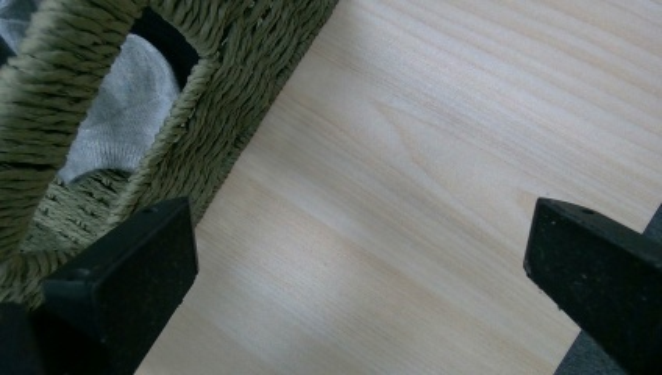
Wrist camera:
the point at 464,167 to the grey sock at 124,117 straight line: 16.9 centimeters
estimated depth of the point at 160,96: 15.5 centimeters
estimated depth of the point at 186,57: 15.9 centimeters
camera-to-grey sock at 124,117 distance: 15.9 centimeters
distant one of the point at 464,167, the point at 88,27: The point at 464,167
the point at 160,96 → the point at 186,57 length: 2.2 centimeters
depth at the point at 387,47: 18.3 centimeters
